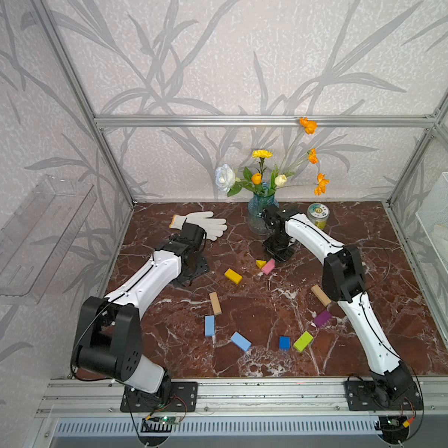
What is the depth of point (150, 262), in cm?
57.7
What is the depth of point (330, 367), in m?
0.808
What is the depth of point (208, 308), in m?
0.919
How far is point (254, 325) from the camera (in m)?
0.886
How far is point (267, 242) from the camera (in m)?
0.963
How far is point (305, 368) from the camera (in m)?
0.803
